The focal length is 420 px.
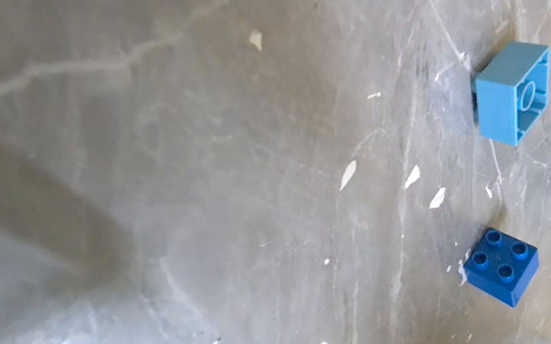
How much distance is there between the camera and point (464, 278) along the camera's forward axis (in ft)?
0.818

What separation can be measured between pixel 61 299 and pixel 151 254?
0.022m

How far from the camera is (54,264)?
10.2 centimetres

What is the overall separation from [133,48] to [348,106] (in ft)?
0.236

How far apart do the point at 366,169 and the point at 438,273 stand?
0.331 ft

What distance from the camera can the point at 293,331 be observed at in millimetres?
160

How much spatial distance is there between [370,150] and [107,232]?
94 millimetres

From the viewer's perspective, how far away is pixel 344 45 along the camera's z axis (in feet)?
0.442

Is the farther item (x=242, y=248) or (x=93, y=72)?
(x=242, y=248)

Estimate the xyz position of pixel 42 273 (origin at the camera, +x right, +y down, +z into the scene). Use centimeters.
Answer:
(-5.1, 2.1, 10.1)

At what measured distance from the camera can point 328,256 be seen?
0.160 m

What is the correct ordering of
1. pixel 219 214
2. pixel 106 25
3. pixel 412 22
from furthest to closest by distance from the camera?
pixel 412 22 > pixel 219 214 > pixel 106 25

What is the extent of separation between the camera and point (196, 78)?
0.109m

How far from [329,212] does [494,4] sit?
11.9 centimetres

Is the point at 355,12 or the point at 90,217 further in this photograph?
the point at 355,12

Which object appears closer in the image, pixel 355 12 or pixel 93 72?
pixel 93 72

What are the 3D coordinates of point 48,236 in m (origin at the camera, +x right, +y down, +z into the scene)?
(-0.049, 0.014, 0.099)

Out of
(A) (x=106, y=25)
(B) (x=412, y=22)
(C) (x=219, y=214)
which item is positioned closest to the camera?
(A) (x=106, y=25)

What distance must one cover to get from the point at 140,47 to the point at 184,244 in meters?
0.050

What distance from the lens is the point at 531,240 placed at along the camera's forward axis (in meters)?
0.311

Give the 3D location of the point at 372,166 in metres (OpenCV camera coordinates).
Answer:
(0.039, -0.002, 0.160)

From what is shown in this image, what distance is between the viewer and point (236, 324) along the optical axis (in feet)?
0.461

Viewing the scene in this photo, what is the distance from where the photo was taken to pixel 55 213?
99 mm
